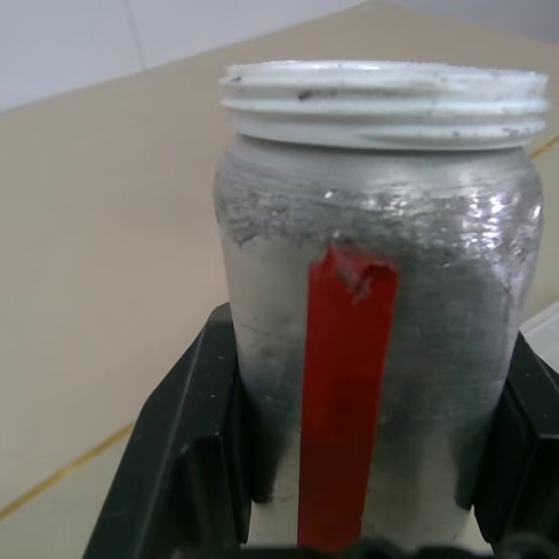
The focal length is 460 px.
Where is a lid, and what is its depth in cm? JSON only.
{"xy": [345, 104], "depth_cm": 5.4}
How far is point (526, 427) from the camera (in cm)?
6.1
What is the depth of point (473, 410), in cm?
6.2
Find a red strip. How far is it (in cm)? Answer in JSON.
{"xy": [332, 431], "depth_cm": 6.0}
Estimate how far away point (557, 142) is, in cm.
39.6
